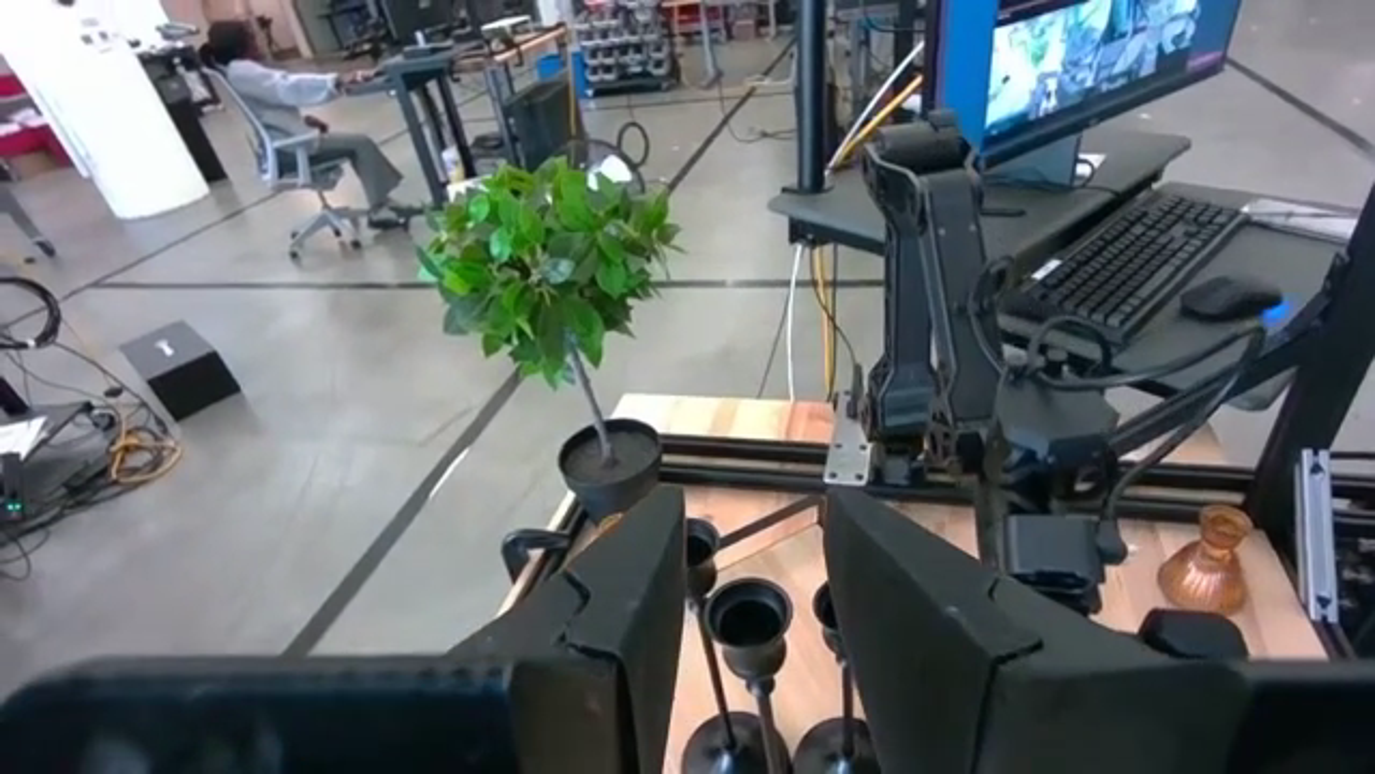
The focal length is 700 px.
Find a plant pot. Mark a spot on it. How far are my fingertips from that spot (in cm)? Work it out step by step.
Where the fingertips would meet: at (758, 515), depth ≈ 11.0 cm
Plant pot: at (609, 486), depth ≈ 77.0 cm
Ahead = object depth - fingertip depth = 77.0 - 11.0 = 66.0 cm
Right of the fingertips ≈ -10.4 cm
Down from the fingertips ≈ 8.4 cm
Distance = √(ahead² + right² + down²) = √(66.0² + (-10.4)² + 8.4²) = 67.3 cm
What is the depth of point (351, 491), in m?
2.37
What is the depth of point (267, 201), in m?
5.23
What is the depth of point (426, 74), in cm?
368.3
